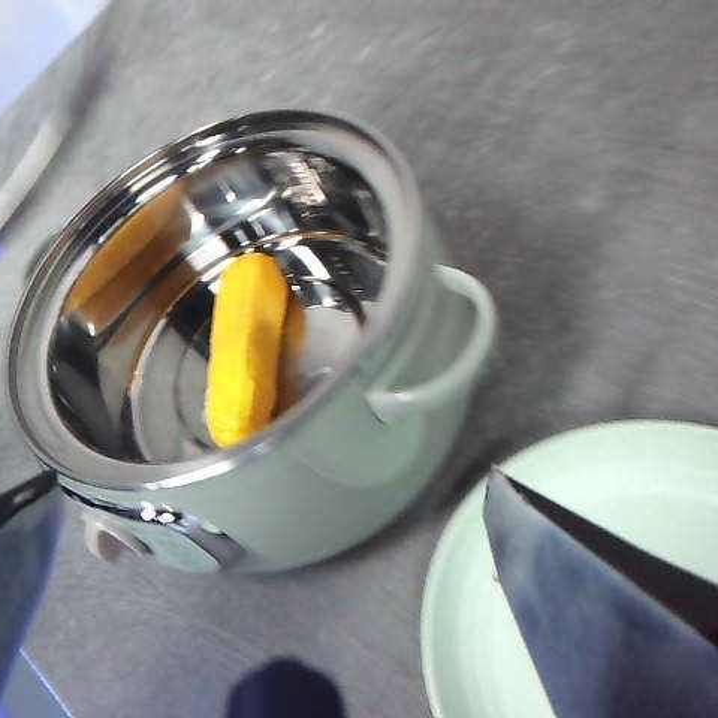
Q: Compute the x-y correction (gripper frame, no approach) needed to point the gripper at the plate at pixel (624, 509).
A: right 16.8 centimeters; down 11.4 centimeters
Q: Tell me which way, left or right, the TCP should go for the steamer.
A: left
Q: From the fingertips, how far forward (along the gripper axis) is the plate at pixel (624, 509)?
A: 16.1 centimeters
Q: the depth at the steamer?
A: 37.1 centimeters
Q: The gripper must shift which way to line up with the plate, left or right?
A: right
